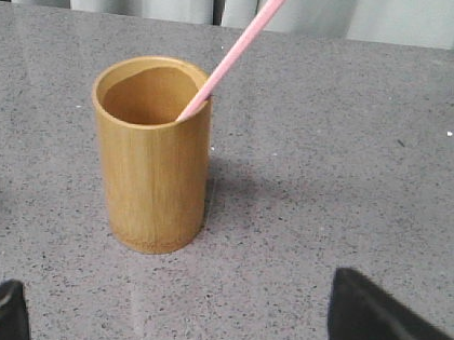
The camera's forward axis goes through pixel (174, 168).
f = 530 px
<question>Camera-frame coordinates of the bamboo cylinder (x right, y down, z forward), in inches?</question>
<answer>(-0.5, -0.3, 13.2)</answer>
